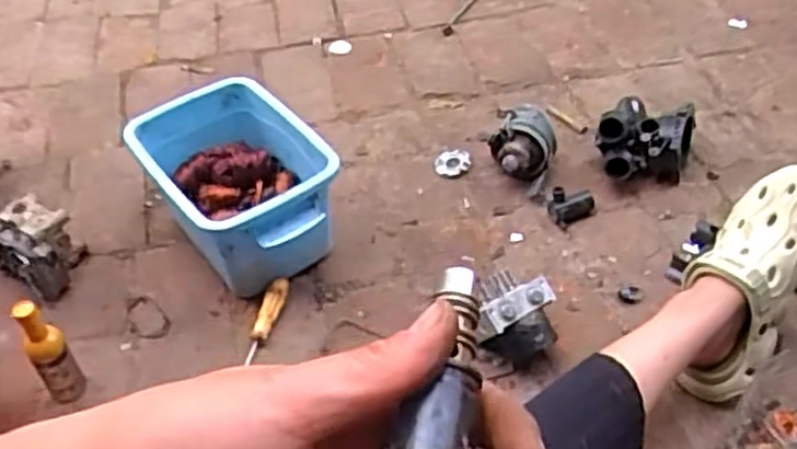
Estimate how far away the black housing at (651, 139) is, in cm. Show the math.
Endpoints: (594, 139), (692, 139)
True size ≈ 13.4 cm
Size in pixels = 692 - 594 = 98 px
Focal length ≈ 780 px
Depth = focal length · true size / size in pixels = 780 · 13.4 / 98 = 106.7 cm
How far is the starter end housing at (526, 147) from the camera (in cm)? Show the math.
Endpoints: (526, 104), (526, 181)
True size ≈ 10.8 cm
Size in pixels = 181 - 104 = 77 px
Depth = focal length · true size / size in pixels = 780 · 10.8 / 77 = 109.4 cm
